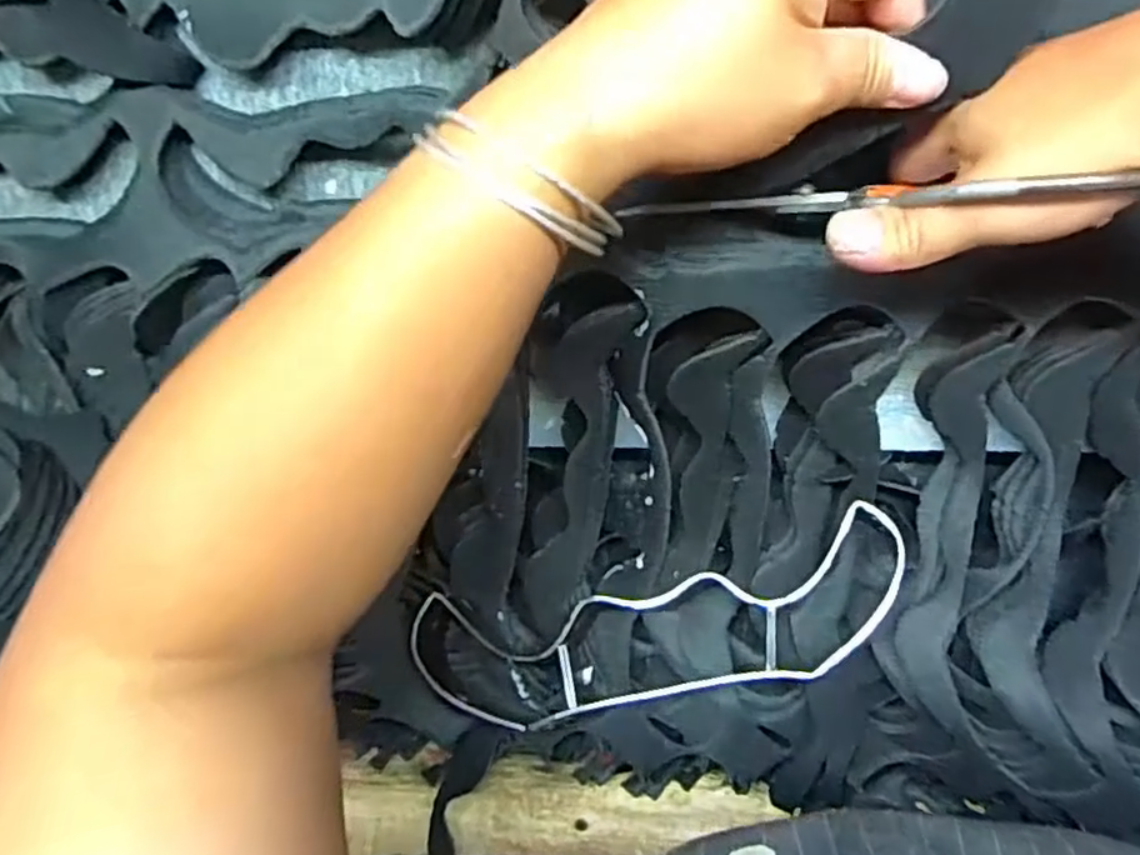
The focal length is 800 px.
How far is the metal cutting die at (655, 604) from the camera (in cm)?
37.6
